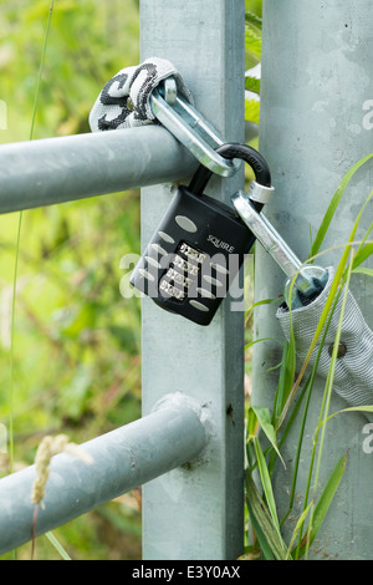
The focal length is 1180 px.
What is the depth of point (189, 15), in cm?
68.4
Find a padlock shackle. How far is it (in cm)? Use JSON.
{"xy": [230, 154], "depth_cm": 68.1}
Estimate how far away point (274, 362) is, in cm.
75.2
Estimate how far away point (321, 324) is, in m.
0.681
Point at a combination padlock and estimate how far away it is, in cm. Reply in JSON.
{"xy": [199, 244], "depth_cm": 69.1}
